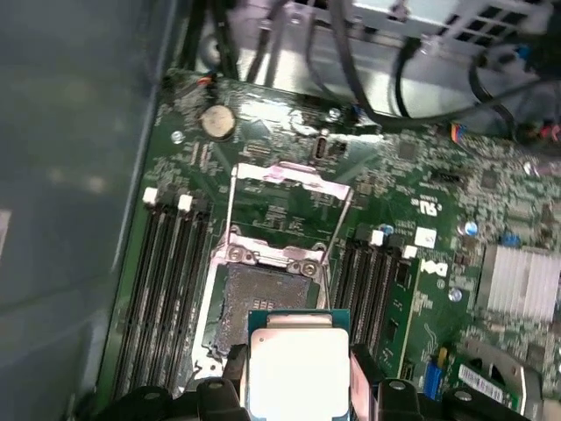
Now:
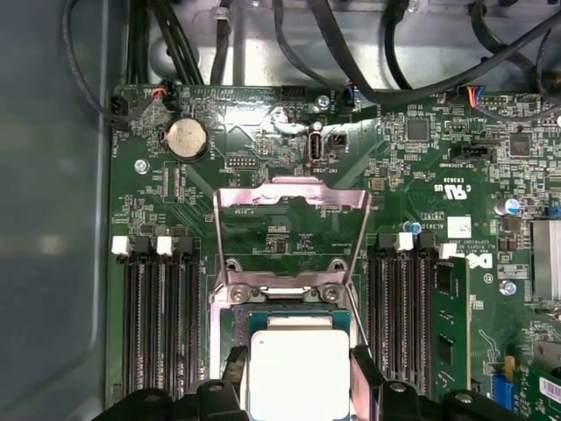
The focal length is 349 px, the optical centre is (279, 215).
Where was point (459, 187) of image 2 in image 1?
[432, 205]
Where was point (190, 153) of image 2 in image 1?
[219, 133]
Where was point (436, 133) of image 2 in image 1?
[421, 157]
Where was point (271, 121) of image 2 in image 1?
[289, 121]
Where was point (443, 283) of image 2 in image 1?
[400, 277]
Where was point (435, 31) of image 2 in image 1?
[440, 73]
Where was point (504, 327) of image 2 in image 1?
[445, 326]
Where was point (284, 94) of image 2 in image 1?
[304, 101]
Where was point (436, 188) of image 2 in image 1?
[413, 201]
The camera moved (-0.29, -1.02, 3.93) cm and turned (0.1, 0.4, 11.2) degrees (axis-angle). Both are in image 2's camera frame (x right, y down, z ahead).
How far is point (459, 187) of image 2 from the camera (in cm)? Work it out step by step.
In image 1: (432, 205)
Lens distortion: small
With the camera's turn undone = (432, 205) rotated by (-0.1, -0.4, -11.2) degrees = (424, 176)
Shift in x = 424 - 459 = -35 px
Pixels from centre = 424 - 279 = 145 px
Depth = (focal length * move right - pixels from centre * move ahead) / shift = (349 * (-0.29) - 145 * 3.93) / (-35) = (-101.21 - 569.85) / (-35) = -671.06 / (-35) = 19.2 cm
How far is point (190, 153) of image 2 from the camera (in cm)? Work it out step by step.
In image 1: (219, 133)
Lens distortion: small
With the camera's turn undone = (219, 133) rotated by (-0.1, -0.4, -11.2) degrees = (202, 147)
Shift in x = 202 - 190 = 12 px
Pixels from centre = 202 - 279 = -77 px
Depth = (focal length * move right - pixels from centre * move ahead) / shift = (349 * (-0.29) - (-77) * 3.93) / 12 = (-101.21 - (-302.61)) / 12 = 201.4 / 12 = 16.8 cm
